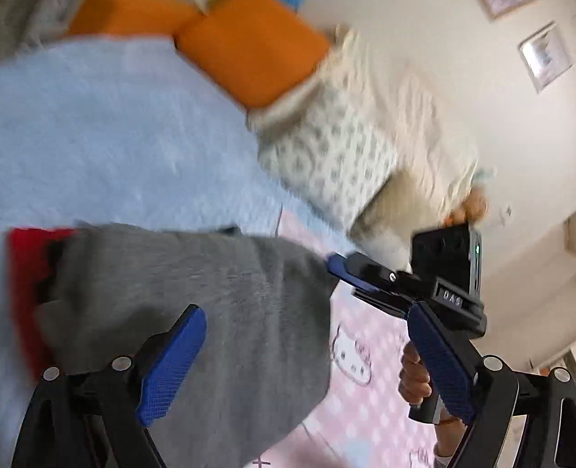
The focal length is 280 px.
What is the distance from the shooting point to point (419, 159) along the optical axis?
109.2cm

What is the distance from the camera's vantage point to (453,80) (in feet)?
3.25

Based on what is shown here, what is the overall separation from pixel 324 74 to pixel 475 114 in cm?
82.9

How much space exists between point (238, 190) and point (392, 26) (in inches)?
41.04

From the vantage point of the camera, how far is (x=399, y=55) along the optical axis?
987 millimetres

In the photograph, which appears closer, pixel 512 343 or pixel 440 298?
pixel 440 298

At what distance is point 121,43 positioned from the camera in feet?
1.62

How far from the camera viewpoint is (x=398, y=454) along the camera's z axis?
466 mm

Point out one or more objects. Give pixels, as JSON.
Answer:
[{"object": "red garment", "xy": [23, 276]}]

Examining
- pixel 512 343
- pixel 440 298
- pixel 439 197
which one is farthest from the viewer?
pixel 512 343

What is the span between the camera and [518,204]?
4.208 feet

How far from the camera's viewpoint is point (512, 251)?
147.2 centimetres

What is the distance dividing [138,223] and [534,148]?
1801mm

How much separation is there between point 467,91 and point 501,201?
0.71 meters

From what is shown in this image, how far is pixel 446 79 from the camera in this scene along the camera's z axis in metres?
1.00

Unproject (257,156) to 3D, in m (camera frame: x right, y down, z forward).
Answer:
(-0.093, -0.232, 0.813)

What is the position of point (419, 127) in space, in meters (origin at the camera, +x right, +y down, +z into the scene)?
(0.575, -0.468, 1.061)

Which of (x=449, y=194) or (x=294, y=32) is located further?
(x=449, y=194)
